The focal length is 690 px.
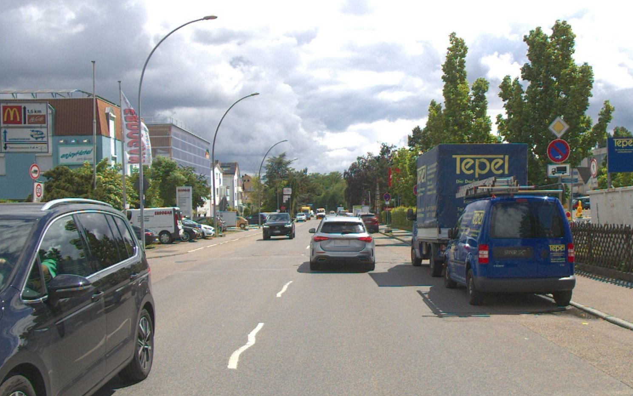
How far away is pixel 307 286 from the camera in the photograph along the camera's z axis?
583 inches

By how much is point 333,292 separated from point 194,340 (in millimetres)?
5171

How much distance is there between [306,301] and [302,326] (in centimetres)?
273

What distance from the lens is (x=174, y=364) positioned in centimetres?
719

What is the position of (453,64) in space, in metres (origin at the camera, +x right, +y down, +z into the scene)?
(7.30, -6.77, 36.44)

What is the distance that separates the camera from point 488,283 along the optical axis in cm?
1116

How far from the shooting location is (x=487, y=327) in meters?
9.17

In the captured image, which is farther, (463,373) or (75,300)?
(463,373)

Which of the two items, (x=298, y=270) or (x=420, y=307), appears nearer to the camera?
(x=420, y=307)

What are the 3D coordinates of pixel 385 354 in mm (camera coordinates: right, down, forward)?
(763, 1648, 7532)

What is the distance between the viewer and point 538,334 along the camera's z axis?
8.64 metres

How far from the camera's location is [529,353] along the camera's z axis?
7.49 m

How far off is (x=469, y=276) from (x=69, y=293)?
847 cm

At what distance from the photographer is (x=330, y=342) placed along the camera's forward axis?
327 inches

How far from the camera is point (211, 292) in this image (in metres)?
14.1

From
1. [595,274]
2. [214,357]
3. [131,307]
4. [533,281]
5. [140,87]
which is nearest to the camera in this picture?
[131,307]

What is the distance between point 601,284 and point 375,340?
7.34 m

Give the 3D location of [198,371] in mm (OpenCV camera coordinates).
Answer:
(-1160, 1634, 6814)

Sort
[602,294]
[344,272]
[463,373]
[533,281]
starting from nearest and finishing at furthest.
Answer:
[463,373]
[533,281]
[602,294]
[344,272]

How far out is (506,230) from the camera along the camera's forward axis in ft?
37.8

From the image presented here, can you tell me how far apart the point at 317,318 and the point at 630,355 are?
4562mm

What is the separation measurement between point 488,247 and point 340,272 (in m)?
7.46
